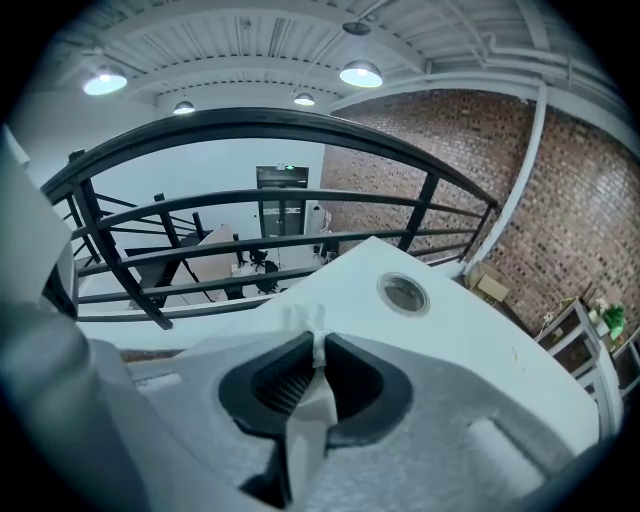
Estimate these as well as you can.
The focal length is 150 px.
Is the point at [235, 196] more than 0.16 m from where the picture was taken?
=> yes
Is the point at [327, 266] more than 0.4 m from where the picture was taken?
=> no
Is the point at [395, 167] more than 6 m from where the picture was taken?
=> no
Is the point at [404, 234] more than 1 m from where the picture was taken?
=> no
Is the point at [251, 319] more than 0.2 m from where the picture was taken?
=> no
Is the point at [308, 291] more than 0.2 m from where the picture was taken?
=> no
